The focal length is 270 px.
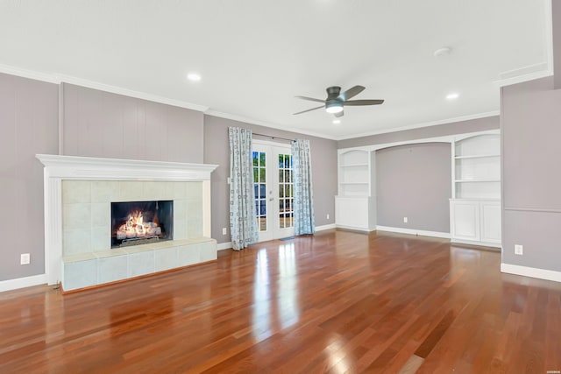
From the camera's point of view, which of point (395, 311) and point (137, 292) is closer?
point (395, 311)

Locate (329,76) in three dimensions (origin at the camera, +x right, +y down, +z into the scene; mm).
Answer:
(630, -1430, 3512)

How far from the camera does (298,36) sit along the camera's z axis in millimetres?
2604

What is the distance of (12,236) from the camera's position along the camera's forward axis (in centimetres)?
325

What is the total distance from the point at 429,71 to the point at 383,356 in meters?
3.25

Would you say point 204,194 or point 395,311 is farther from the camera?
point 204,194

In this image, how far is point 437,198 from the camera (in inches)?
250

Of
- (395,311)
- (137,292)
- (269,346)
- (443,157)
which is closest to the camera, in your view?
(269,346)

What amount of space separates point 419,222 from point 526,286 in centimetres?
347

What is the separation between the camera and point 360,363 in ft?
6.14

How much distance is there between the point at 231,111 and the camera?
515 centimetres

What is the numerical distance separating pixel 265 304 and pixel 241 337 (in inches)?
25.3

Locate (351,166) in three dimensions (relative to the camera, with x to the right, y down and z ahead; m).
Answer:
(2.06, -0.58, 7.81)

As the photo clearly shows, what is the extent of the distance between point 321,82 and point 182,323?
129 inches

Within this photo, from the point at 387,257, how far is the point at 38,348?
4.42 m

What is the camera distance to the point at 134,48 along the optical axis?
2820 millimetres

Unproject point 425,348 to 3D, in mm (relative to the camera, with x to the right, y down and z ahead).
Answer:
(1090, 1211, 2037)

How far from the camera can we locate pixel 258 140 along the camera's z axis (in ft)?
19.5

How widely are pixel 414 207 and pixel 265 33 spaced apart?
574 centimetres

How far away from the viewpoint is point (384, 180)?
7277 millimetres

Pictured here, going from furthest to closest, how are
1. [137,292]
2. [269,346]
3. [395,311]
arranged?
1. [137,292]
2. [395,311]
3. [269,346]

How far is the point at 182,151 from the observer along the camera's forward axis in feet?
15.0

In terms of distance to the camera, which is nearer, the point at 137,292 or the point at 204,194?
the point at 137,292
